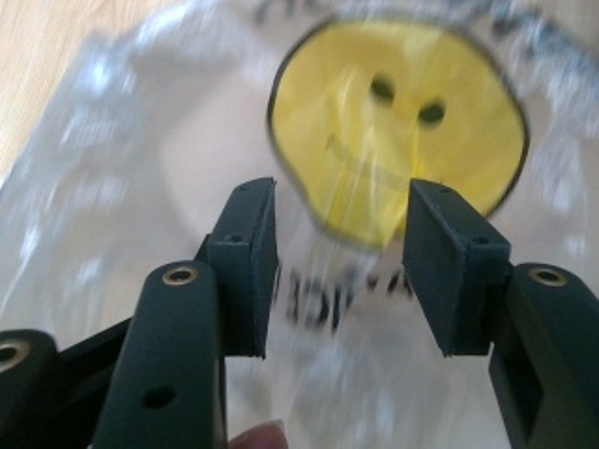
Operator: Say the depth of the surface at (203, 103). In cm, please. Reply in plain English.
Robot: The camera is separated from the surface at (203, 103) by 26.4 cm.
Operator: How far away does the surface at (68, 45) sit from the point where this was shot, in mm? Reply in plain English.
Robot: The range from the camera to the surface at (68, 45) is 271 mm.
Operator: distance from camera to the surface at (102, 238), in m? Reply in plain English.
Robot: The surface at (102, 238) is at a depth of 0.247 m.
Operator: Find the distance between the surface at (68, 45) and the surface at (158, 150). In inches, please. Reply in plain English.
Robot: Taking depth into account, the surface at (68, 45) and the surface at (158, 150) are 3.8 in apart.
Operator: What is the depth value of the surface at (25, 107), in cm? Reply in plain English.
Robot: The surface at (25, 107) appears at a camera distance of 26.3 cm.
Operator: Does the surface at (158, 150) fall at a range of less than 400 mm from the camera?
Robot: yes
